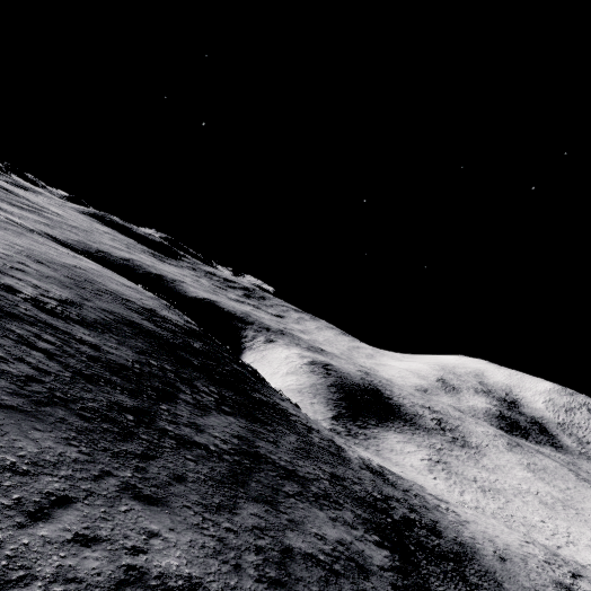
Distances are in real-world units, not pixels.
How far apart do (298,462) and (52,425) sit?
13.4 meters

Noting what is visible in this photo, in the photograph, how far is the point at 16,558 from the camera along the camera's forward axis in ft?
18.1

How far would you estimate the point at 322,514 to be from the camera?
15.5m

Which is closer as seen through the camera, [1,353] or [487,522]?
[1,353]

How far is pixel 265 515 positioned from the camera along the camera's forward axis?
12.1 metres

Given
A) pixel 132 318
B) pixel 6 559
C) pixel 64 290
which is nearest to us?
pixel 6 559

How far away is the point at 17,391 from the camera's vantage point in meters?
9.47

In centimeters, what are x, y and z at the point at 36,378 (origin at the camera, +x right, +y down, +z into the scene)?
(-794, 257, 1062)

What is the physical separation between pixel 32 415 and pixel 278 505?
9.10 meters

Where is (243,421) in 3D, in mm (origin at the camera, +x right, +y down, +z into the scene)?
(-2906, 6967, 19351)

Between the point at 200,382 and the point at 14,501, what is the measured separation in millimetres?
13915

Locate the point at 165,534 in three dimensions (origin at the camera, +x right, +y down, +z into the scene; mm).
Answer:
(-3114, 5712, 8203)

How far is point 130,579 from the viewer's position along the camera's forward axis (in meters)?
6.50

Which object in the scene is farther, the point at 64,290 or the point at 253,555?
the point at 64,290

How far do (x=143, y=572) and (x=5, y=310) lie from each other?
11.5 meters

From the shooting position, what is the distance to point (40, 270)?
20.7 metres

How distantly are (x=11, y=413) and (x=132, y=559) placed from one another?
15.6 feet

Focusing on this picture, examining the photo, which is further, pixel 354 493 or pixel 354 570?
pixel 354 493

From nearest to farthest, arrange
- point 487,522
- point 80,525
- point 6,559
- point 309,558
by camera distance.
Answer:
point 6,559
point 80,525
point 309,558
point 487,522

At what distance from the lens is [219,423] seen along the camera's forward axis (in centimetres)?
1696

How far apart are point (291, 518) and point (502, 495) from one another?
66882mm

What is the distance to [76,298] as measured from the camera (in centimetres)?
1985

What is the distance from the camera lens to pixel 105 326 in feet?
61.2
